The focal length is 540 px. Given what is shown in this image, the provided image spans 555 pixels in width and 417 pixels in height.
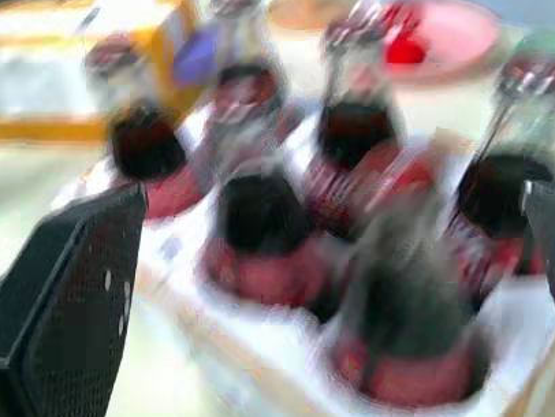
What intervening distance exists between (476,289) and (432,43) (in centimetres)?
45.9

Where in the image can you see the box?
(77, 51)

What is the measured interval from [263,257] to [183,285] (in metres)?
0.047

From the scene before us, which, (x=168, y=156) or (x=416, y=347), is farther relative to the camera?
(x=168, y=156)

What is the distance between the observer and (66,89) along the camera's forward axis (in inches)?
18.85

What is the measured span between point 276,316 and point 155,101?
5.20 inches

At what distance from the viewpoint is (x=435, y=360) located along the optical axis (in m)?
0.187

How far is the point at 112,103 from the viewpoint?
274mm

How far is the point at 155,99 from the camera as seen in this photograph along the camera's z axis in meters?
0.287

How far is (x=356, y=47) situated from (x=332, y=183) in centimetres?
6.9

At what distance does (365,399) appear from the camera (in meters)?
0.203

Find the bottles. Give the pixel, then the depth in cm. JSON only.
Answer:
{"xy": [261, 215], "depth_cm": 22.8}

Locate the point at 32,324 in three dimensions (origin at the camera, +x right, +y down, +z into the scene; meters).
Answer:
(-0.027, 0.013, 0.059)

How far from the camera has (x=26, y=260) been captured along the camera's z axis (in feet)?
0.223

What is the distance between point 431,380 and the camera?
0.621ft

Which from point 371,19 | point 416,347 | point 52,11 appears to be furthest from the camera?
point 52,11

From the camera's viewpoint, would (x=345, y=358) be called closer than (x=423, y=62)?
Yes

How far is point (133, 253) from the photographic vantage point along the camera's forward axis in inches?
3.69

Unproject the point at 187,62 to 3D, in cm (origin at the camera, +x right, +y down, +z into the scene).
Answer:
(-9.3, -15.3, 55.1)
